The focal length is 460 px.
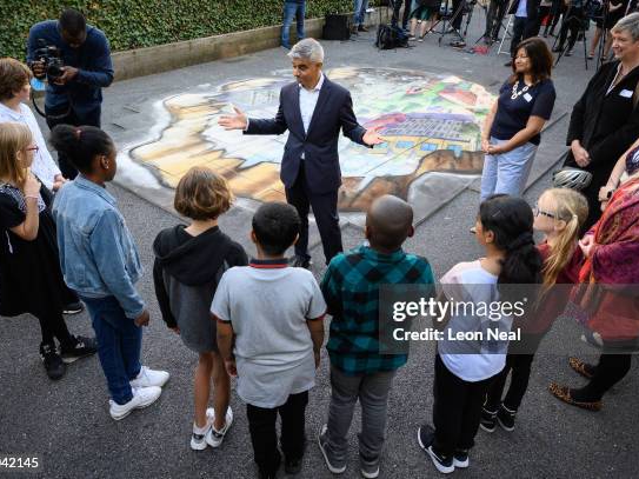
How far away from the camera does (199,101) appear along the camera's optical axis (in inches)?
295

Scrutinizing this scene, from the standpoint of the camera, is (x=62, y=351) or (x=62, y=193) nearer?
(x=62, y=193)

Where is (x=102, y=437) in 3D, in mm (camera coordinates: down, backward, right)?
(1072, -2453, -1174)

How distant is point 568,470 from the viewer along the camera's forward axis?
94.1 inches

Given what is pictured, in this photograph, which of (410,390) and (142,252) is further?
(142,252)

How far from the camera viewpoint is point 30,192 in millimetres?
2384

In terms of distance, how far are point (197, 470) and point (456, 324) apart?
149 centimetres

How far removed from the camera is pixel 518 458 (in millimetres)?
2442

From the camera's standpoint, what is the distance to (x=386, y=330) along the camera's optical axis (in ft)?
6.42

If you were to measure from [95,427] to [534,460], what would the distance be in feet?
7.82

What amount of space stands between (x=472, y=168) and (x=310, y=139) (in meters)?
3.04

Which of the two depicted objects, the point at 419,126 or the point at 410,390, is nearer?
the point at 410,390

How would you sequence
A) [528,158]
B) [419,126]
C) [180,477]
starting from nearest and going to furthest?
1. [180,477]
2. [528,158]
3. [419,126]

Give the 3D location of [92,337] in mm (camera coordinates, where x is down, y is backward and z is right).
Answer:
(672, -3113, -1563)

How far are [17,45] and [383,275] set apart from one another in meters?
7.85

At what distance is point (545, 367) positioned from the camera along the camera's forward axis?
119 inches

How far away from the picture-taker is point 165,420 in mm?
2562

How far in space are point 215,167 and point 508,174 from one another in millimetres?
3208

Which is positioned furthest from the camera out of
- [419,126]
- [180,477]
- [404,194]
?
[419,126]

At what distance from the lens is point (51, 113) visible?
14.1 ft

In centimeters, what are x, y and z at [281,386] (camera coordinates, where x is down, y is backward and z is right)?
(62, -193, -16)

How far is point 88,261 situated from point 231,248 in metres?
0.69

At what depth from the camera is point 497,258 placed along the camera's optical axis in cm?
186
